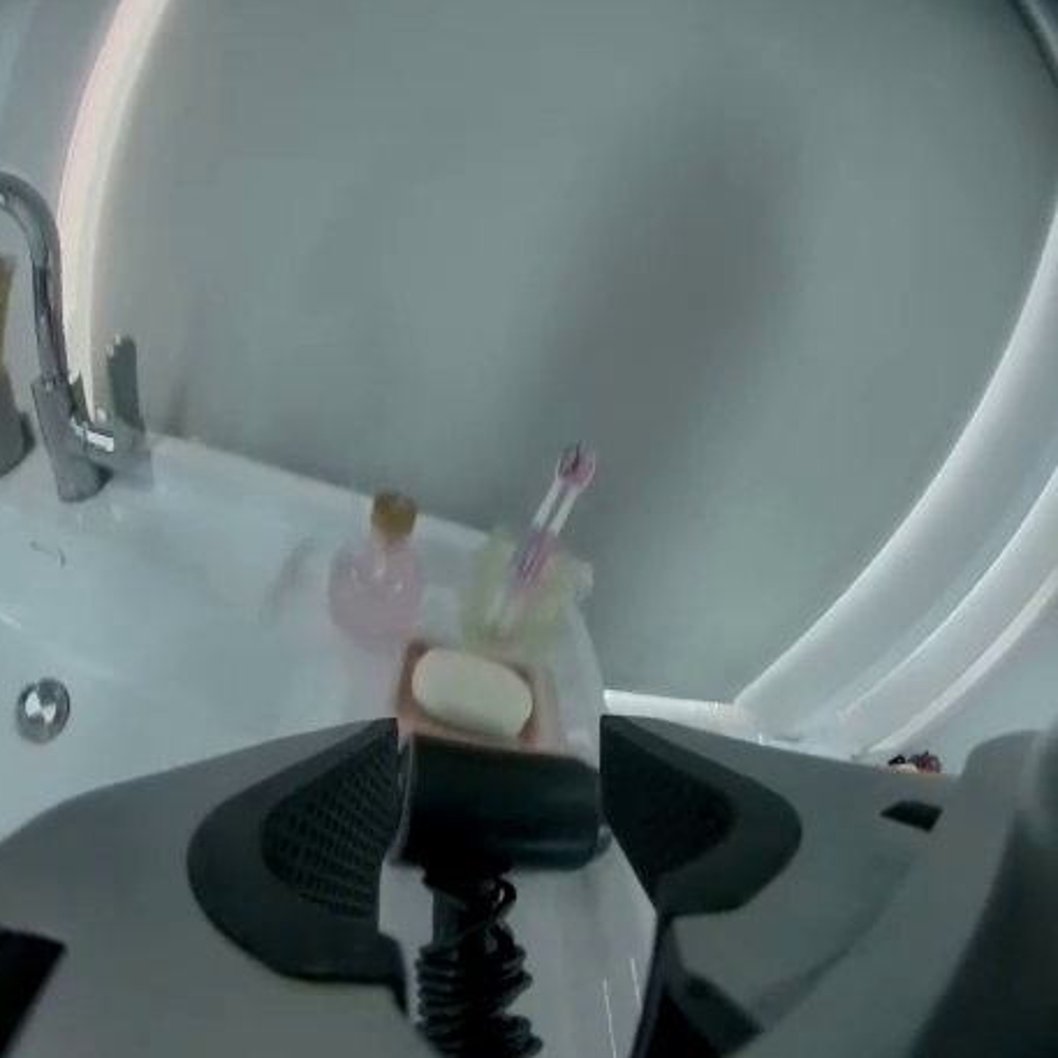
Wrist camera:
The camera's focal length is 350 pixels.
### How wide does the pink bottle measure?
Approximately 69 mm.

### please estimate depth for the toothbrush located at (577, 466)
285 mm, roughly.

